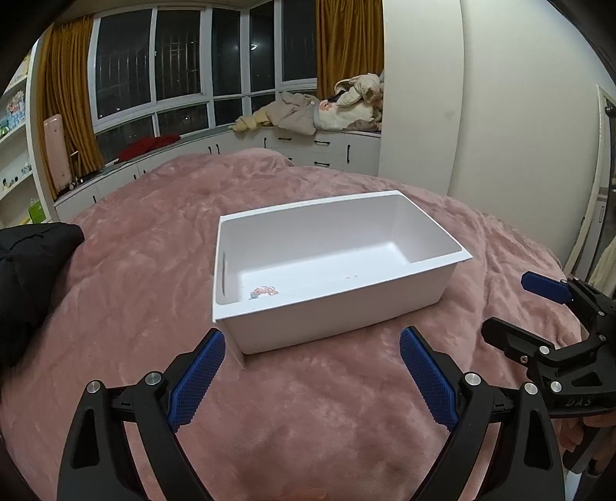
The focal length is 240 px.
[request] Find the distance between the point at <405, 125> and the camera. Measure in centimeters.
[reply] Seen from the camera, the point at <405, 125> lies at a depth of 90.9 cm.
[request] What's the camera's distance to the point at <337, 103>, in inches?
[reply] From where the picture was taken, the point at <337, 103> is about 50.1 in away.
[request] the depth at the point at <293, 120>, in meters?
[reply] The camera is separated from the point at <293, 120> by 1.514 m.
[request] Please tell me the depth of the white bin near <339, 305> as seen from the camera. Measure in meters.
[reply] The z-distance from the camera to the white bin near <339, 305> is 0.232 m.
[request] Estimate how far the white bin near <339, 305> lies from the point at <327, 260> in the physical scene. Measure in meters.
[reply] From the point at <327, 260> to the white bin near <339, 305> it is 0.165 m.
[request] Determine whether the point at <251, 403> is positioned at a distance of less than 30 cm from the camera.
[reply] yes
